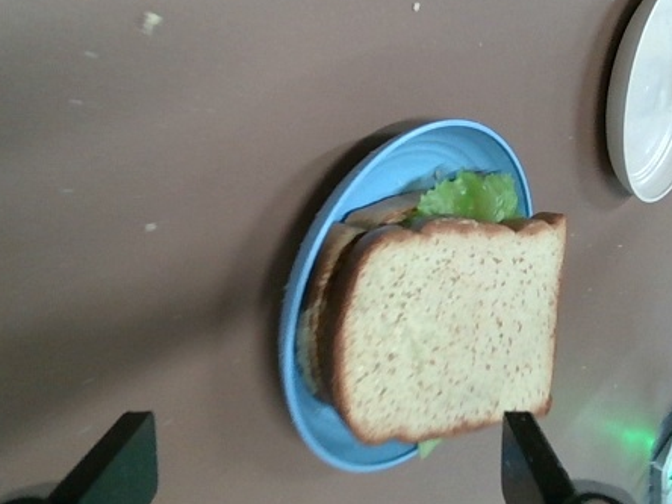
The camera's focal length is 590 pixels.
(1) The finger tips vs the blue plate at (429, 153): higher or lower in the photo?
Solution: lower
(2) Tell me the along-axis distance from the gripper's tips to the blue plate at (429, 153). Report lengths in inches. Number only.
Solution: 6.7
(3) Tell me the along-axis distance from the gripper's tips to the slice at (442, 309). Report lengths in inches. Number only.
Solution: 5.2
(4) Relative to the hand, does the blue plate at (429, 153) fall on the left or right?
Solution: right
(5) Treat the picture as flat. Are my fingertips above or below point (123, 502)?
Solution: above
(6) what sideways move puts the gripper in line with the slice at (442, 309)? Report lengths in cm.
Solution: 4.8 right
